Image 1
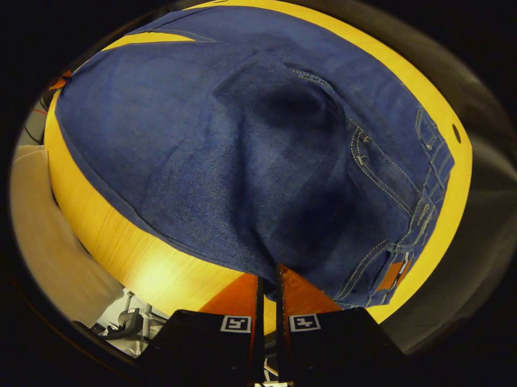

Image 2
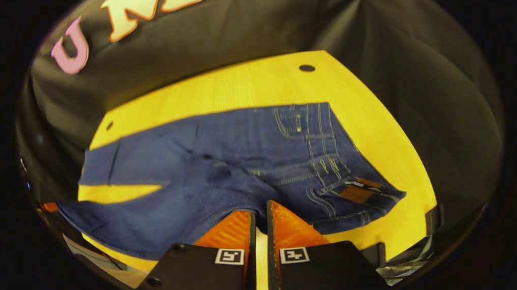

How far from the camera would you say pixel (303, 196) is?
236 mm
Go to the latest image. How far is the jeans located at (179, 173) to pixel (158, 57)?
417 mm
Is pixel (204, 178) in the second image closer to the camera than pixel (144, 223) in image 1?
no
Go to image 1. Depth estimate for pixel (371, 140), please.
123 mm
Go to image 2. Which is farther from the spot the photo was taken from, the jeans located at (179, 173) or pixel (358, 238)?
the jeans located at (179, 173)
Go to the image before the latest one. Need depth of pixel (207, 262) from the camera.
126 mm
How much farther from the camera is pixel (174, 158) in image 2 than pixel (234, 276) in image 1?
184 mm
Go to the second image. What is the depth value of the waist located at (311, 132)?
306 mm
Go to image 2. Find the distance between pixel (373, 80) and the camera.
602 mm
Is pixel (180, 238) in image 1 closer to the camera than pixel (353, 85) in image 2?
yes
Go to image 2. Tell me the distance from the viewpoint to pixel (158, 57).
372 mm
